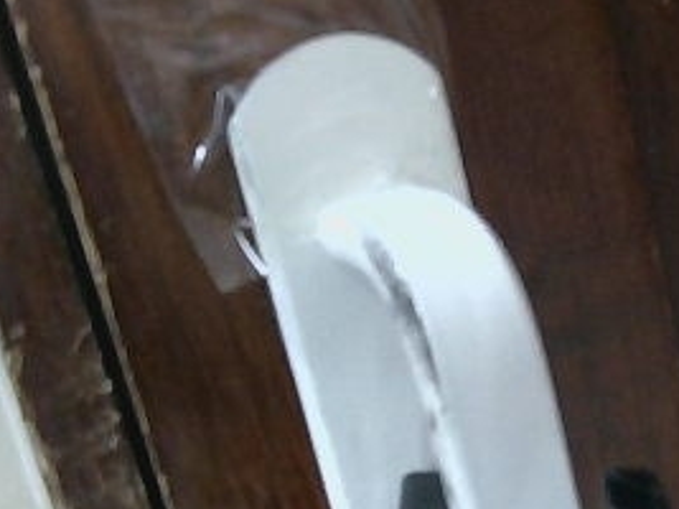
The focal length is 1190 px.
**How far does the point at column 278, row 365 lie from the point of view of this shot?**
Approximately 17.6 centimetres.

**Where in the image can you see the white handle? Answer "NOT_FOUND" if you can't see it.**
column 377, row 209

